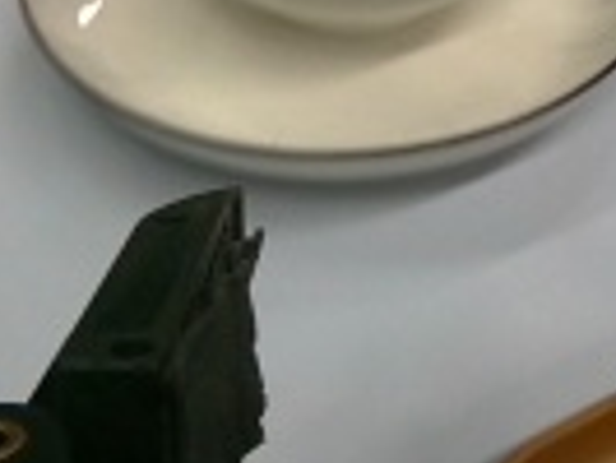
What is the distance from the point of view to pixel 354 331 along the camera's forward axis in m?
0.236

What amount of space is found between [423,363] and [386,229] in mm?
41

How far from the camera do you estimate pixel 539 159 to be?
26.7cm

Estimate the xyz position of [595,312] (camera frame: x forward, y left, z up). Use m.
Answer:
(0.235, -0.068, -0.019)

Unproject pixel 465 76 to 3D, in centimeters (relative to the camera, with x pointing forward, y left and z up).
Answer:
(27.8, -4.4, 4.3)

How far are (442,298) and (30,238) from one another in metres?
0.106

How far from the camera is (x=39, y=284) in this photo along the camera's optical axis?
250 millimetres

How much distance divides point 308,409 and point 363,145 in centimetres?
7.6

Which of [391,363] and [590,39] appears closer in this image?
[391,363]

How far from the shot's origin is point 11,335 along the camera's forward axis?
0.792 ft

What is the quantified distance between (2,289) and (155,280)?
171 millimetres

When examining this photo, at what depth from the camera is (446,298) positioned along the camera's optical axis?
0.240 m

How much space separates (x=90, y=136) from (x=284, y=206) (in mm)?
61

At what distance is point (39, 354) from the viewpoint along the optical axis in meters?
0.238

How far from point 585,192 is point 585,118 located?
27 mm

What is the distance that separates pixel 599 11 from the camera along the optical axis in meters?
0.280

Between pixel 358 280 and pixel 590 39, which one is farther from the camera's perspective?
pixel 590 39

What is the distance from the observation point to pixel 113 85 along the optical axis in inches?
10.60

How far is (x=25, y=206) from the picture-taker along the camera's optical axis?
0.267m

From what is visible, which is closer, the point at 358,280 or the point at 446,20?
the point at 358,280

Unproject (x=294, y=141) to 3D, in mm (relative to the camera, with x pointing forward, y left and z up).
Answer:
(267, 3, 24)
